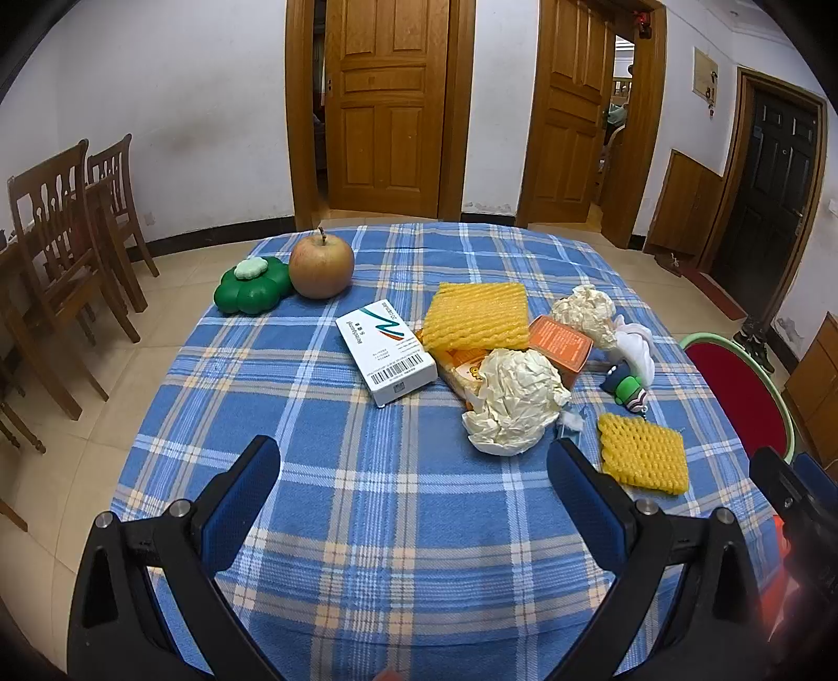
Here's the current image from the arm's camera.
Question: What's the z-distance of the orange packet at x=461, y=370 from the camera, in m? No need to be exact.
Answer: 0.23 meters

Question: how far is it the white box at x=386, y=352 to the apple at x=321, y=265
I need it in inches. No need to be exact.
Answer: 5 inches

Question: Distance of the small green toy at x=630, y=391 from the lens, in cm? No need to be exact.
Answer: 22 centimeters

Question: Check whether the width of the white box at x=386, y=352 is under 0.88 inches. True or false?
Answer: false

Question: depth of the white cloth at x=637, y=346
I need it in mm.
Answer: 227 millimeters

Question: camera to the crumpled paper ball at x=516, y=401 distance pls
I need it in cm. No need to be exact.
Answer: 18 centimeters

